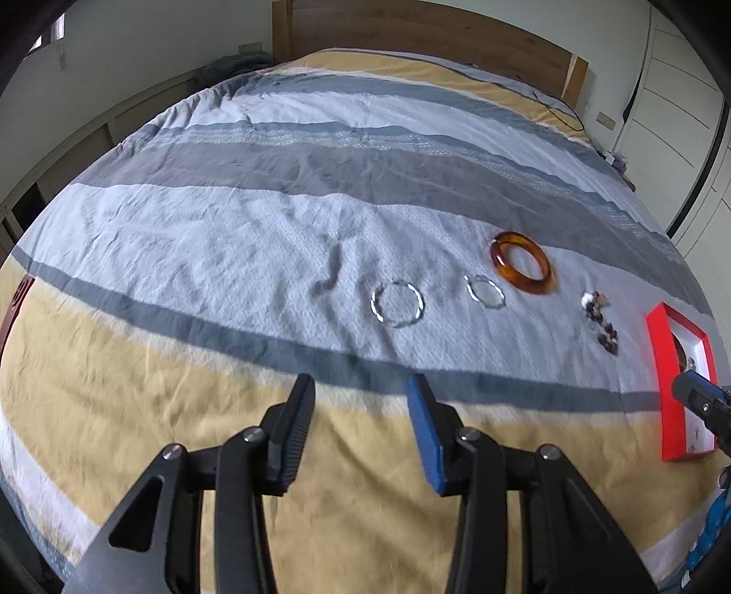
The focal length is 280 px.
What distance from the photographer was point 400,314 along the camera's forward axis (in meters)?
0.207

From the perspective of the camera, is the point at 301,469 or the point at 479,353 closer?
the point at 301,469

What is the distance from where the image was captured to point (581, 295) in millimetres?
243

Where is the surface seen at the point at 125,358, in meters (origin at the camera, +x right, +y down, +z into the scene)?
(-0.187, 0.040, 0.161)

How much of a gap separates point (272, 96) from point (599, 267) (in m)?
0.862

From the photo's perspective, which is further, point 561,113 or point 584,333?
point 561,113

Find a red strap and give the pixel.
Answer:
(16,297)

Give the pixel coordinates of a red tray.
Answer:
(658, 360)

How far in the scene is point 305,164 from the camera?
336mm

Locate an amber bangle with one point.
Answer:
(522,267)

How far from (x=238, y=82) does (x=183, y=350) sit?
1.089m

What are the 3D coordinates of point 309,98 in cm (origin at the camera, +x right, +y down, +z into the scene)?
(-13.4, -53.1, 56.0)

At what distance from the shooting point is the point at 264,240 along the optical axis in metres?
0.244

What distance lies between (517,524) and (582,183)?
2.147 feet

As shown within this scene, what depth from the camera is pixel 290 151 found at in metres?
0.362

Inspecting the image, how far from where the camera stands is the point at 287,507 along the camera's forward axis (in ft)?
0.410

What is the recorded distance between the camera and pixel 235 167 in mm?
329

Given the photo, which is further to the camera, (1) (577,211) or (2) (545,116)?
(2) (545,116)

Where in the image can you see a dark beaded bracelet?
[608, 340]

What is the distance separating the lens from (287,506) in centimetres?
12.5

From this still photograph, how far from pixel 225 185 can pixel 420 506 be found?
37.8 centimetres

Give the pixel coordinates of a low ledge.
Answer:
(82, 151)
